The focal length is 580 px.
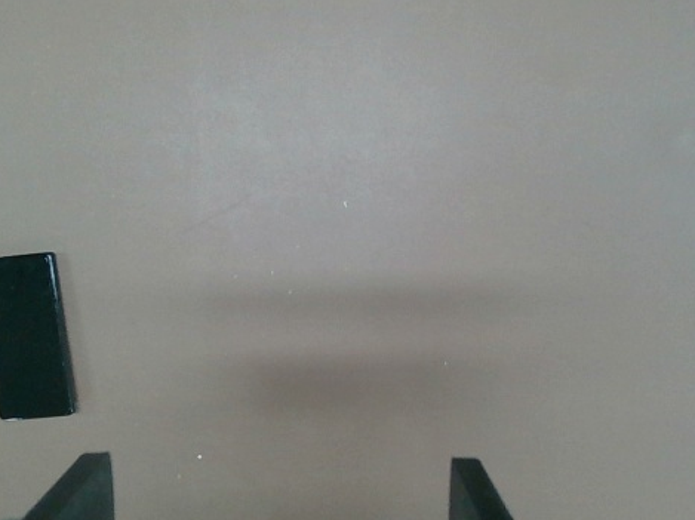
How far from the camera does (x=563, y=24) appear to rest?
20.89 inches

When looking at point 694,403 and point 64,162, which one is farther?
point 694,403

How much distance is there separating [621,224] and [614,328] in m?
0.100

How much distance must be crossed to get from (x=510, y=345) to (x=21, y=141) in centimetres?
49.9

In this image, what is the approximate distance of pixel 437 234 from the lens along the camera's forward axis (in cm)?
54.4

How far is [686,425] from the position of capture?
574 mm

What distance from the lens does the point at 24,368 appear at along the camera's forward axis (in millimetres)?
531

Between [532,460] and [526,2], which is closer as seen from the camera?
[526,2]

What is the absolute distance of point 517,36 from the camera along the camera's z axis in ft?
1.737

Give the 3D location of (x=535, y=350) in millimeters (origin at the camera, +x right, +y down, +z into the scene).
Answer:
(181, 87, 560)

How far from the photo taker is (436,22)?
525mm

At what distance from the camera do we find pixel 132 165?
1.719 ft

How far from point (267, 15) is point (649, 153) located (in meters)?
0.377

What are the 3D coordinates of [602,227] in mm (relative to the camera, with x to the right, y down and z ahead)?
(241, -31, 551)

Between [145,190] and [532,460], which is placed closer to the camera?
[145,190]

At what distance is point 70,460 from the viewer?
0.549m

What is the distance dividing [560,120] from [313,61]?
0.773 feet

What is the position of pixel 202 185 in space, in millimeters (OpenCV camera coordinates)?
(-135, -69, 529)

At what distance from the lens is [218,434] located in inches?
21.78

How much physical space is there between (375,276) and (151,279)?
8.33 inches

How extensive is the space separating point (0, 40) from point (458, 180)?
1.442 ft
